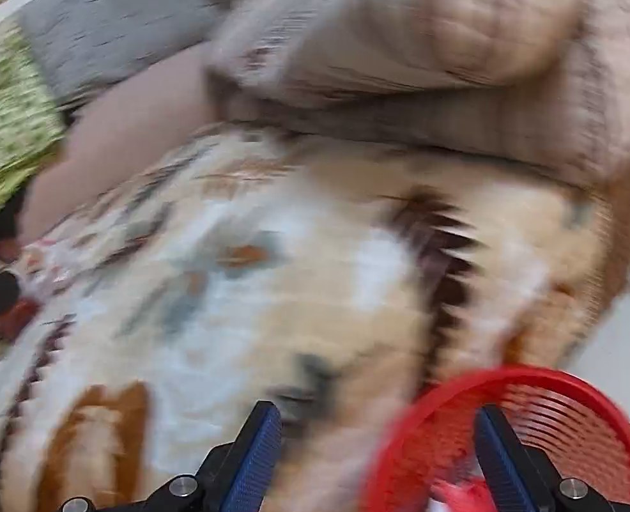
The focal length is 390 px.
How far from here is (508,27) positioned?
0.610ft

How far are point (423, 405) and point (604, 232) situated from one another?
0.228 m

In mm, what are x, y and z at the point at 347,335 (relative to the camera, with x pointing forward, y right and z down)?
(237, 20, 49)

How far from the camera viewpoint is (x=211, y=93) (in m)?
0.791

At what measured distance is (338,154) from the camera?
1.423ft

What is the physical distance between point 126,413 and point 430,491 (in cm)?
25.4

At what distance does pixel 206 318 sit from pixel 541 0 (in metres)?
0.313

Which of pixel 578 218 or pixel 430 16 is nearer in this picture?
pixel 430 16

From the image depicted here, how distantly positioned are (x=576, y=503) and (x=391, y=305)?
0.626 feet

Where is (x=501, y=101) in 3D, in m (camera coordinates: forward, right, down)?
(0.280, 0.146, -0.133)

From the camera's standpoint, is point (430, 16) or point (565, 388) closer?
point (430, 16)

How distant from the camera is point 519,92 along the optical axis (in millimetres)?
263

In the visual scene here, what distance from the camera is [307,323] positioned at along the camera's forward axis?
247 millimetres

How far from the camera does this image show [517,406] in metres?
0.278

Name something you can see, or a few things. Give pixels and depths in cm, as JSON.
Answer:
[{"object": "red basket", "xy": [575, 396], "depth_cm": 23.5}]

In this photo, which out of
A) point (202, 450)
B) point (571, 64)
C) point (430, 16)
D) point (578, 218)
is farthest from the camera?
point (578, 218)

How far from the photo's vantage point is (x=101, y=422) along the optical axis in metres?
0.228

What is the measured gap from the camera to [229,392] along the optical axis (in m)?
0.227
